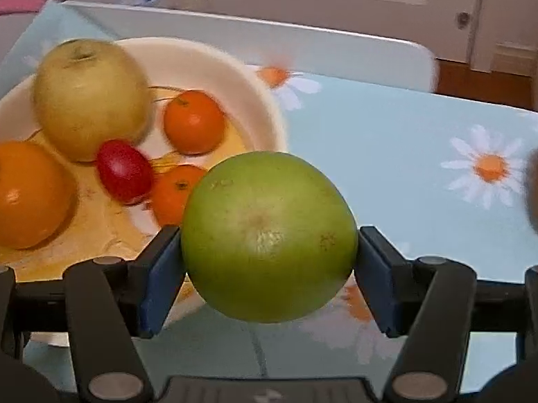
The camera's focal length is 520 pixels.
### Is the large green fruit located at (267, 233)'s width bigger than 3 cm? Return JSON.
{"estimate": true}

### Please compare the apple located at (125, 174) and the large green fruit located at (267, 233) and say which is nearer to the camera. Return JSON.
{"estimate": "large green fruit"}

